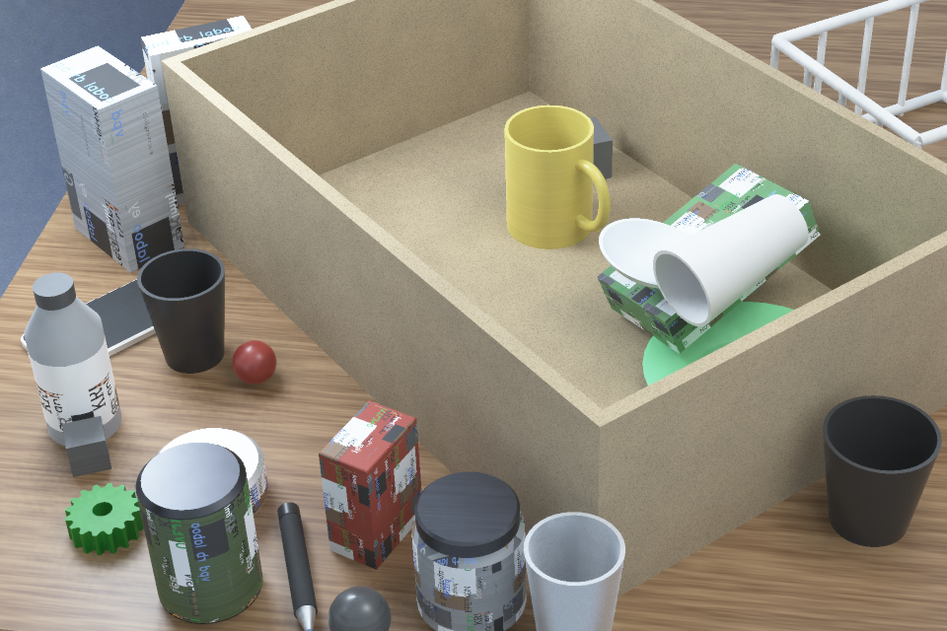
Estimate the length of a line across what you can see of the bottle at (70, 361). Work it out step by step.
True size ~ 11.7 cm
Edges: (49, 274), (85, 418)
Apparent size = sqrt((85 - 49)**2 + (418 - 274)**2) = 148 px
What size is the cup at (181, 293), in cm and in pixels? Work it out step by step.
True size ~ 10.0 cm
Edges: (181, 249), (181, 372)
Apparent size = 372 - 249 = 123 px
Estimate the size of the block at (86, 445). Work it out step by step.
True size ~ 4.1 cm
Edges: (81, 420), (92, 473)
Apparent size = sqrt((92 - 81)**2 + (473 - 420)**2) = 54 px
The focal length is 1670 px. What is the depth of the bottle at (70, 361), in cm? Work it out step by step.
Distance = focal length * true size / apparent size = 1670 * 11.7 / 148 = 132.0 cm
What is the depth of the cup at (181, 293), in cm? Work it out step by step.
Distance = focal length * true size / apparent size = 1670 * 10.0 / 123 = 135.8 cm
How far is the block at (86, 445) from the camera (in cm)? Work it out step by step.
Distance = focal length * true size / apparent size = 1670 * 4.1 / 54 = 126.8 cm
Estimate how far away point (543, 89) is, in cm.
169.1
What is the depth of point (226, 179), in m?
1.428
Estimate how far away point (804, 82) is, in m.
1.500
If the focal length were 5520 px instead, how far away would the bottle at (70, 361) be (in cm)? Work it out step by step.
Distance = focal length * true size / apparent size = 5520 * 11.7 / 148 = 436.4 cm
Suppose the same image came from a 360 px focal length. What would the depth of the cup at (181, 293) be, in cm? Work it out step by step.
Distance = focal length * true size / apparent size = 360 * 10.0 / 123 = 29.3 cm
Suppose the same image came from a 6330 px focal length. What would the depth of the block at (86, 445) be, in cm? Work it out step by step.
Distance = focal length * true size / apparent size = 6330 * 4.1 / 54 = 480.6 cm
